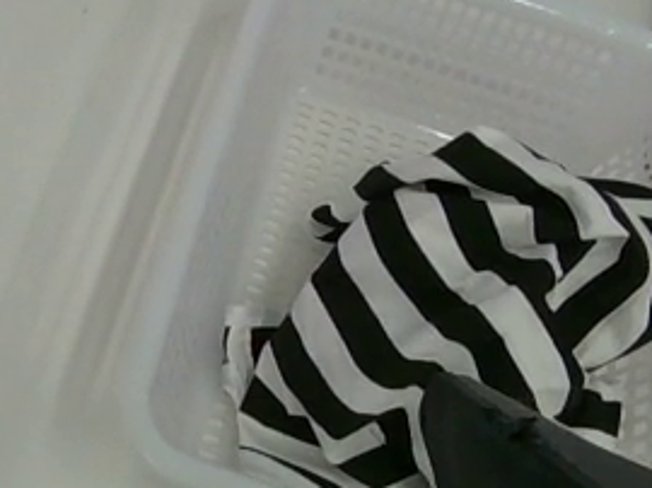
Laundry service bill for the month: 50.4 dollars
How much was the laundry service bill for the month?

50.4 dollars

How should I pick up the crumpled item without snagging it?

Pinch a loose fold of the fabric and lift it gently straight up, clear of the container's sides.

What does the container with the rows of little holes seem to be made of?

Translucent white plastic

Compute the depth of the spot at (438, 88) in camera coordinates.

622 millimetres.

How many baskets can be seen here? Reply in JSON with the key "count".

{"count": 1}

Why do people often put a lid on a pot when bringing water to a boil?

A lid traps heat and steam, so the water boils faster and uses less energy.

